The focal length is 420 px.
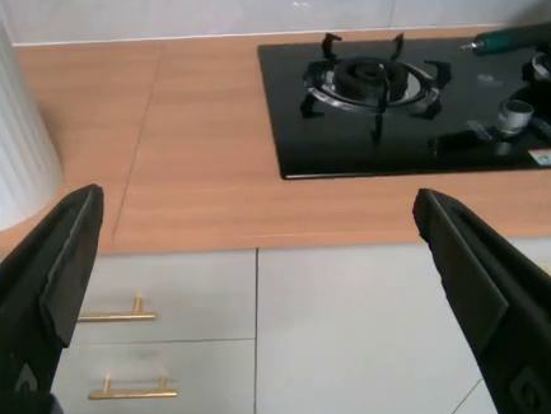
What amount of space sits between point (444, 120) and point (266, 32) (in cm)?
46.3

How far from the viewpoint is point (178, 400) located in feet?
2.79

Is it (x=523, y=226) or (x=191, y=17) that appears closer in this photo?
(x=523, y=226)

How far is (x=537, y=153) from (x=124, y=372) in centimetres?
74.4

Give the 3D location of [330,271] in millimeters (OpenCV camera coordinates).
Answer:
(70, 85, 559)

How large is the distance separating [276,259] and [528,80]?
0.55 metres

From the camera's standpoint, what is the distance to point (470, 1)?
3.132 feet

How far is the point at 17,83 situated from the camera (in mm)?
400

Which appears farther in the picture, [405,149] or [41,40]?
[41,40]

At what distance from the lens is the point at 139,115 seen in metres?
0.63

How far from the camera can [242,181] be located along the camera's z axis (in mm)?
526

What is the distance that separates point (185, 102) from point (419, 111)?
36.7 centimetres

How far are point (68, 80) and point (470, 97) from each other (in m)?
0.68

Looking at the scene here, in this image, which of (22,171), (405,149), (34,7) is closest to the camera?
(22,171)

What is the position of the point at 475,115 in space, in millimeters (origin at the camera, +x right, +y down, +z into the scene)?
(298, -138, 662)

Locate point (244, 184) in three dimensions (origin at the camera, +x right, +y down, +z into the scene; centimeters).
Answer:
(-4.0, -2.9, 52.2)

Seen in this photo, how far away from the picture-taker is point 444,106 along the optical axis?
0.68 metres

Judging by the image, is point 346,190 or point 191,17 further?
point 191,17

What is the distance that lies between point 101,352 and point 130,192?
0.33 meters

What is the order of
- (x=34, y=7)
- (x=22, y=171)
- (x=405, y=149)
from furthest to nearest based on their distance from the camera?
(x=34, y=7)
(x=405, y=149)
(x=22, y=171)

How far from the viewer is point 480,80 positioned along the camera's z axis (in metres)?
0.74

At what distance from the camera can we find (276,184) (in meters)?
0.53

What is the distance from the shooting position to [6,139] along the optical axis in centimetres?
40.0
